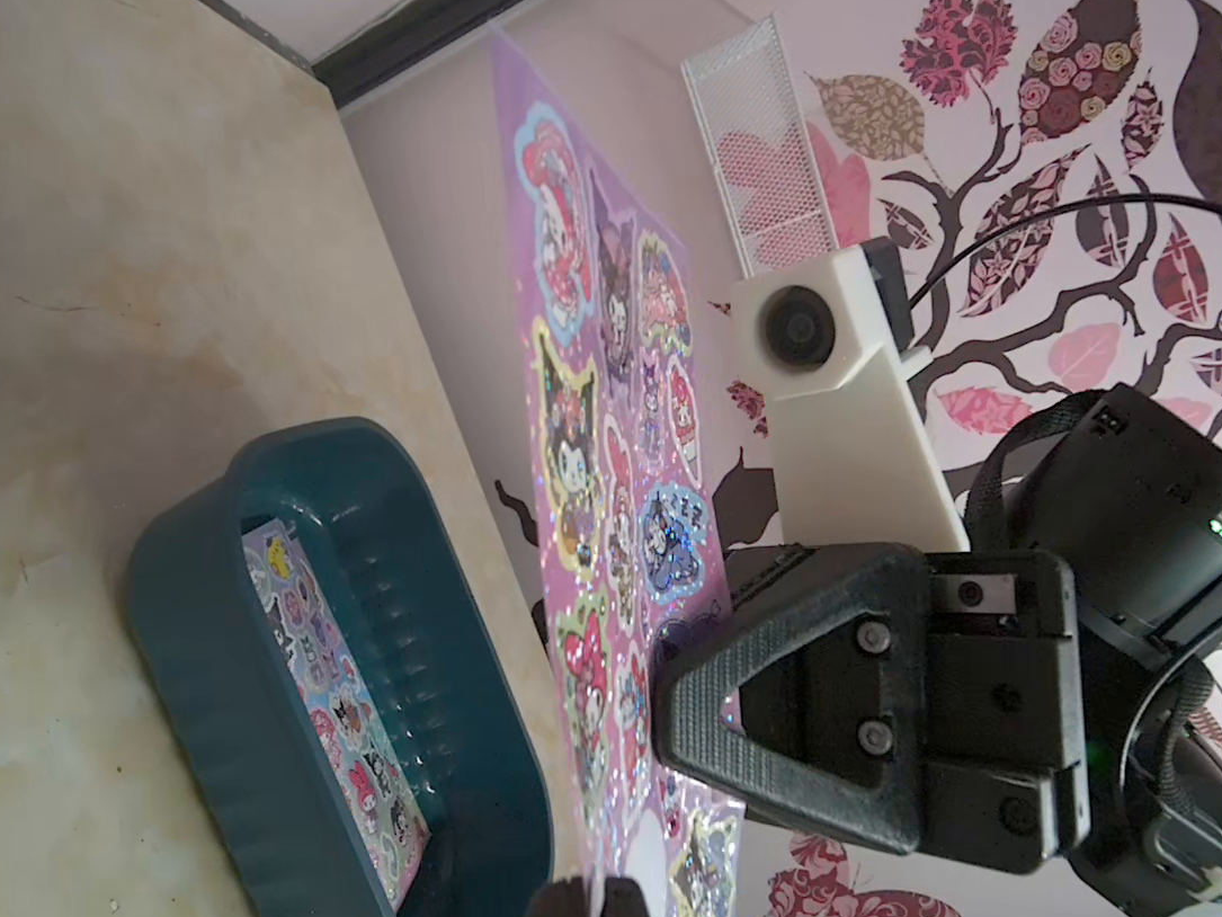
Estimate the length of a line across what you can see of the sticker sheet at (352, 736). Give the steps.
Actual span: about 18.2 cm
Endpoints: (262, 525), (413, 877)
Span in pixels = sqrt((413 - 262)^2 + (877 - 525)^2) = 383 px
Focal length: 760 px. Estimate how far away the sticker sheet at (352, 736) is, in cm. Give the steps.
Distance = focal length * actual span / span in pixels = 760 * 18.2 / 383 = 36.1 cm
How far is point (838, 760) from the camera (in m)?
0.176
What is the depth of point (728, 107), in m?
0.632
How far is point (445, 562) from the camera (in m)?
0.413
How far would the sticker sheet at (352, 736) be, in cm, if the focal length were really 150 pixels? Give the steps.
Distance = focal length * actual span / span in pixels = 150 * 18.2 / 383 = 7.1 cm
